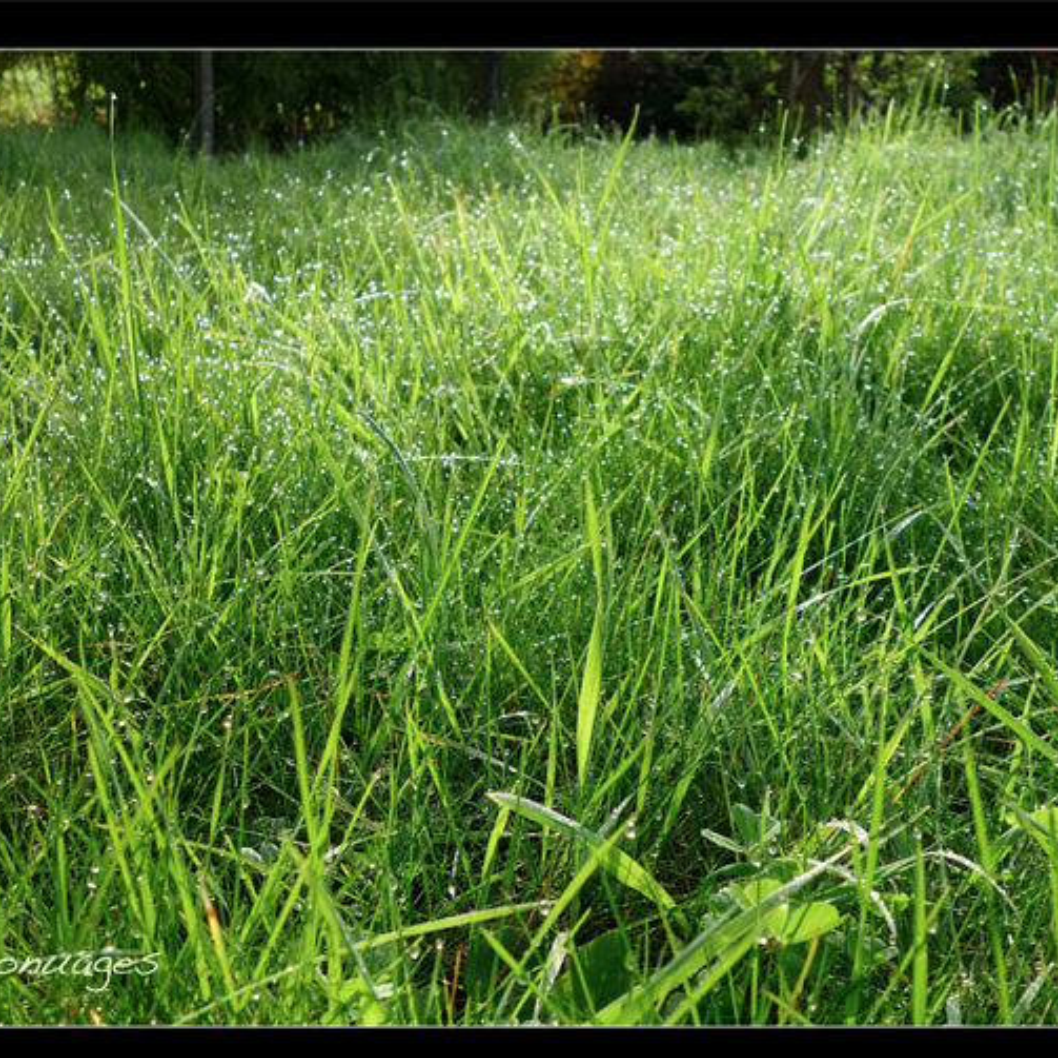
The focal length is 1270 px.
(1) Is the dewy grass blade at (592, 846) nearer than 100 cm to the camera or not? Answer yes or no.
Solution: yes
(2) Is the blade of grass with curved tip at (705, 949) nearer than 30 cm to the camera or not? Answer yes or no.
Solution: no
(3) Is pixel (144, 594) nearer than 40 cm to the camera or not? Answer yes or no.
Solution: no
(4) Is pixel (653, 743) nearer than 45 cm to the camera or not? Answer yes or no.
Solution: no
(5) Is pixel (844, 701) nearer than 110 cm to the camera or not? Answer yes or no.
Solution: yes
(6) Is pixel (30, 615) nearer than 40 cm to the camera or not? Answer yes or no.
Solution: no
